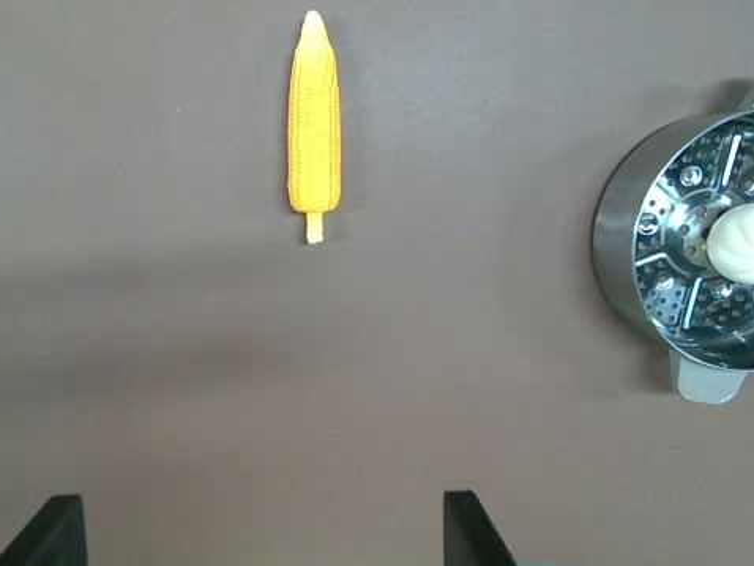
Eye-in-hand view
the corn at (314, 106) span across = 1.9 inches
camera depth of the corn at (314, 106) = 21.5 inches
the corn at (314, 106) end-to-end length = 8.2 inches
